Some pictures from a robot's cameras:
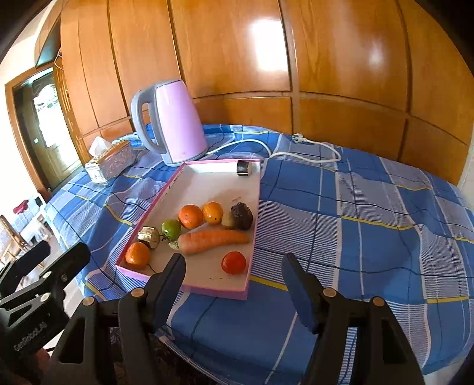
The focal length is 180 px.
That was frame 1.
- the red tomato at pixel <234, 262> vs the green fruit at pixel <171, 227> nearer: The red tomato
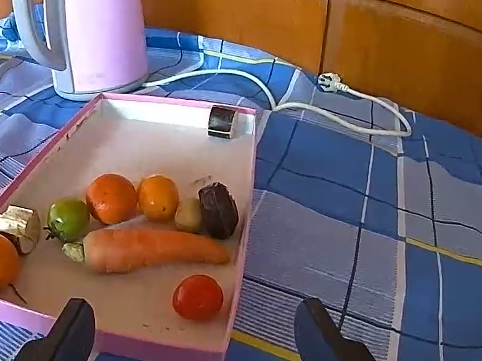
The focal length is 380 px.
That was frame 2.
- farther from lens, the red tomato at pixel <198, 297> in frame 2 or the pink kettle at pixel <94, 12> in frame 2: The pink kettle
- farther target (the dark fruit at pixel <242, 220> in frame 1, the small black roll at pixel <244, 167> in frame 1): The small black roll
